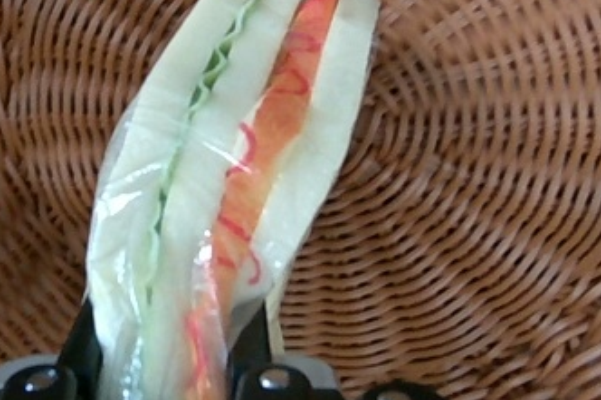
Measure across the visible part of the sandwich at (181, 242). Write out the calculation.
Real size ≈ 4.4 cm
Opposite edges: (93, 212), (287, 278)
Apparent size = √((287 - 93)² + (278 - 212)²) = 205 px
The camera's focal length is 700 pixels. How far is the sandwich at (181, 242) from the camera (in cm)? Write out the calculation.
Distance = focal length × real size / apparent size = 700 × 4.4 / 205 = 15.0 cm
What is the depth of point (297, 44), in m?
0.175
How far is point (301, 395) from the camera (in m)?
0.113
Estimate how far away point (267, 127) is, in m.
0.163
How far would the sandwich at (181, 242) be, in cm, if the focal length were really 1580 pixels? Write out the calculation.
Distance = focal length × real size / apparent size = 1580 × 4.4 / 205 = 33.9 cm
